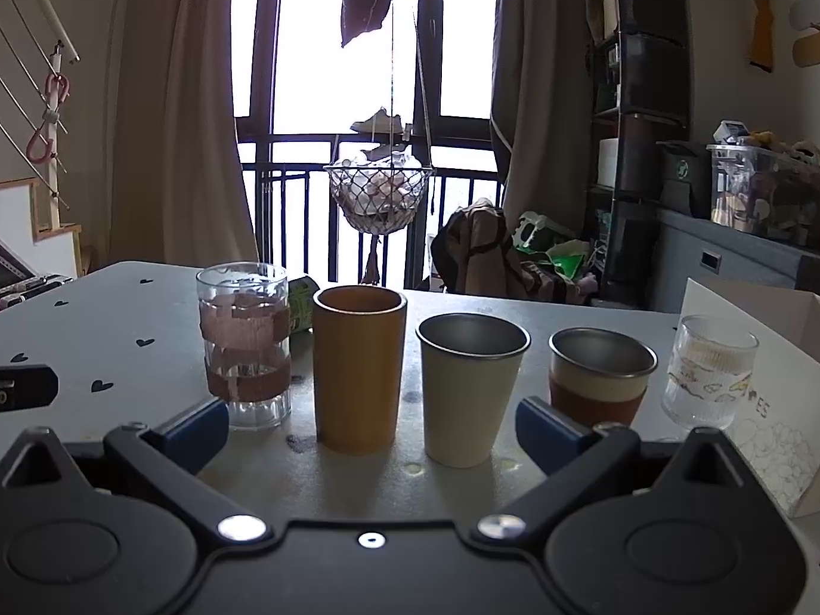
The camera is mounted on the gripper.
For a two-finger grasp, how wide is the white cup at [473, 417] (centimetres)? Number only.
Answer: 6.5
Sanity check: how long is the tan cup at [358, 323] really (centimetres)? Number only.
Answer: 13.5
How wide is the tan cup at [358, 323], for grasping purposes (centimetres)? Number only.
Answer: 6.5
